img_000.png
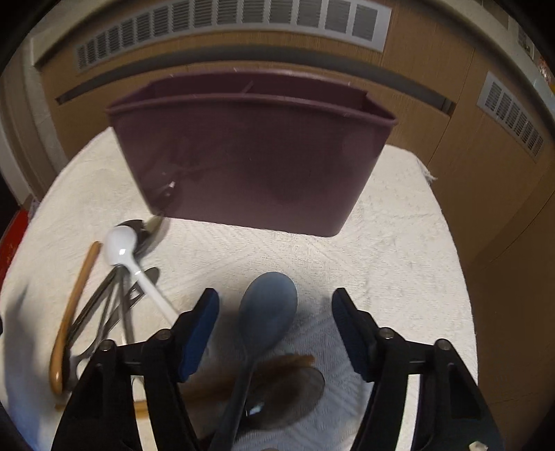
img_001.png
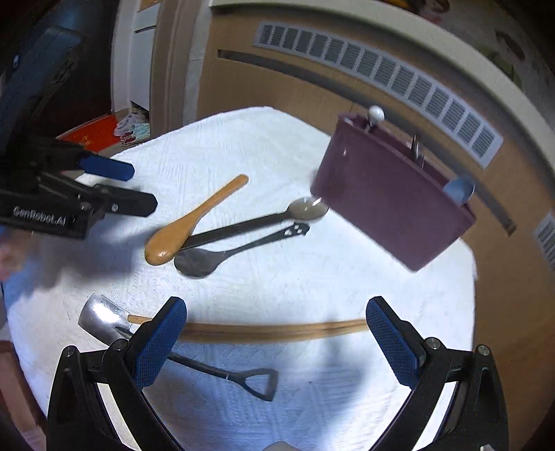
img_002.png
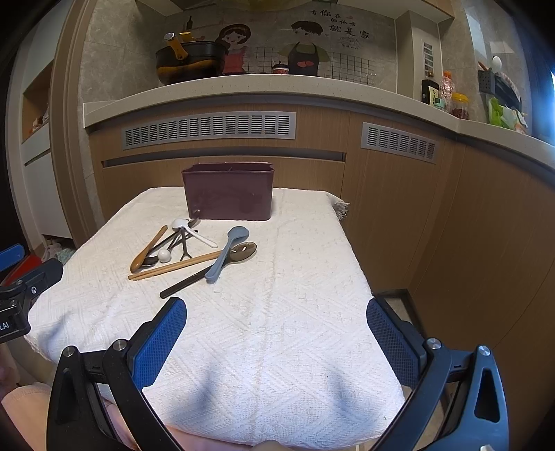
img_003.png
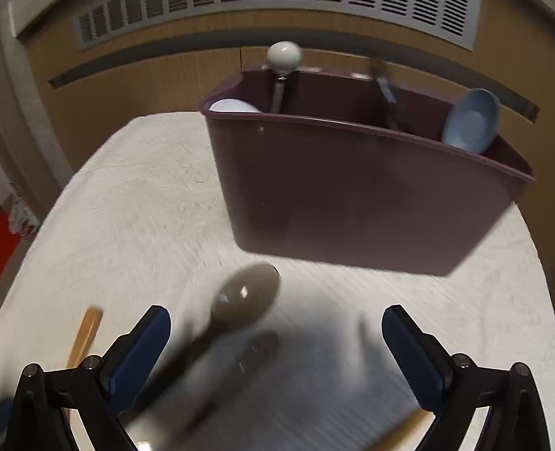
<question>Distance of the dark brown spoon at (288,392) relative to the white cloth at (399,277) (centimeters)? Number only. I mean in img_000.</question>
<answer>12.2</answer>
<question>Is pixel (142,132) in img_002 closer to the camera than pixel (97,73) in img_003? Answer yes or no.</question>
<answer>No.</answer>
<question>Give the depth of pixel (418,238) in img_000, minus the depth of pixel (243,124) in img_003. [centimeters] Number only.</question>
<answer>7.8</answer>
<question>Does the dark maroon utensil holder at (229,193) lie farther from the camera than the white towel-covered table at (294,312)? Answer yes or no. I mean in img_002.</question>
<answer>Yes.</answer>
